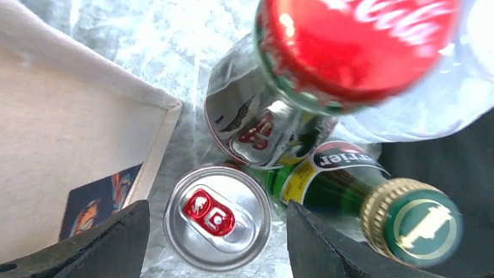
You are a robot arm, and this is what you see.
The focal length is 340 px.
Question: Moving straight at a fixed speed, which of the silver lid at pixel (216, 222) or the green-capped bottle at pixel (411, 222) would take the camera fewer seconds to touch?
Answer: The green-capped bottle.

Question: Which way does the green-capped bottle at pixel (411, 222) slide in the picture if it's pulled toward the silver lid at pixel (216, 222), right or left?
Answer: Left.

Question: If a robot mixed up left and right and fetched what it thought was the left one of the green-capped bottle at pixel (411, 222) and the silver lid at pixel (216, 222) in this image, which would it bring, the green-capped bottle at pixel (411, 222) or the silver lid at pixel (216, 222)?
Answer: The green-capped bottle.

